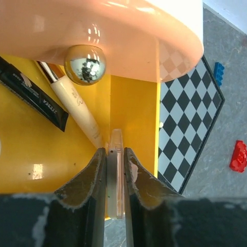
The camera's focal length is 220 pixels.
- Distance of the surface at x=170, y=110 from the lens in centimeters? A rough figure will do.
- roughly 46 centimeters
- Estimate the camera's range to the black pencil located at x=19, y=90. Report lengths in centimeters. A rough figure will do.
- roughly 19 centimeters
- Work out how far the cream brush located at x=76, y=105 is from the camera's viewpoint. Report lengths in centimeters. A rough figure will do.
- roughly 22 centimeters
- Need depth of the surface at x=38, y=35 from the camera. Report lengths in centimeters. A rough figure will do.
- roughly 10 centimeters
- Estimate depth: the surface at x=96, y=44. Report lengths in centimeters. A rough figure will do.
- roughly 11 centimeters
